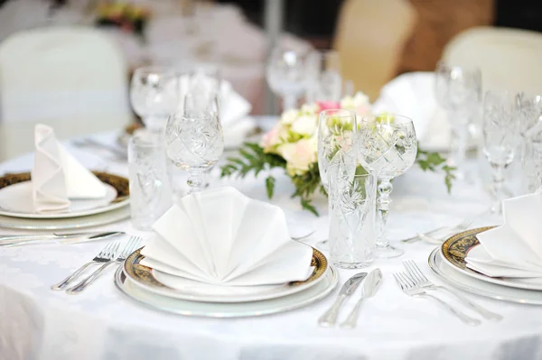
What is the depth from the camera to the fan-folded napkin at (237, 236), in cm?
154.7
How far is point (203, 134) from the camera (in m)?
2.320
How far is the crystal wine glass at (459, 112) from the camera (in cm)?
214.9
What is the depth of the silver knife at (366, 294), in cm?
153.2
